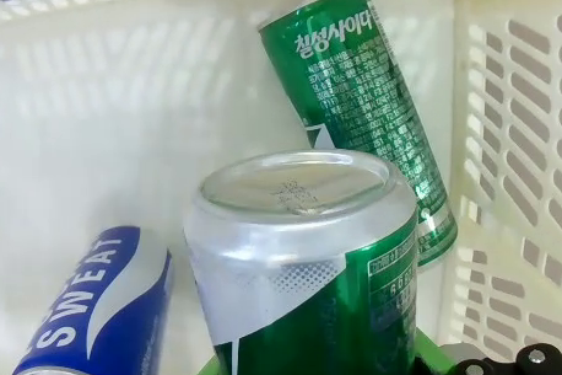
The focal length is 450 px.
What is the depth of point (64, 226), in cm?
23.4
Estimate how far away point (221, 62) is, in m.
0.216
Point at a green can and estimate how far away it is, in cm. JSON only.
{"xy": [309, 295], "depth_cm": 9.0}
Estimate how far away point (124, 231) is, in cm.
22.1
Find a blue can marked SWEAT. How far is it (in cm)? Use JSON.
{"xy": [88, 346], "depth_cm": 13.2}
